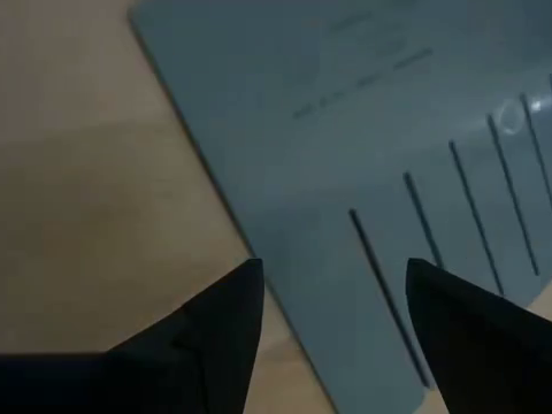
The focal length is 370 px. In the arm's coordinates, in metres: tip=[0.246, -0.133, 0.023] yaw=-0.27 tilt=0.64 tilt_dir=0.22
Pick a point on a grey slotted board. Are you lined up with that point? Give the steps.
Grey slotted board: at (338, 93)
Spot straight below the gripper: (270, 254)
Gap right in the image ≈ 0.034 m
Gap up in the image ≈ 0.066 m
Image right, in the arm's axes = (cos(yaw), sin(yaw)) = (cos(-0.27), sin(-0.27)) = (0.964, -0.267)
Image up, in the arm's axes = (-sin(yaw), cos(yaw)) = (0.267, 0.964)
Move = gap right × image right + gap up × image up = 0.034 × (0.964, -0.267) + 0.066 × (0.267, 0.964) = (0.050, 0.055) m
New position = tip + move = (0.246, -0.133) + (0.050, 0.055) = (0.296, -0.078) m
Length of the move = √(0.050² + 0.055²) = 0.074 m
Lined up (within 0.02 m)? 0.074 ≥ 0.02, so no
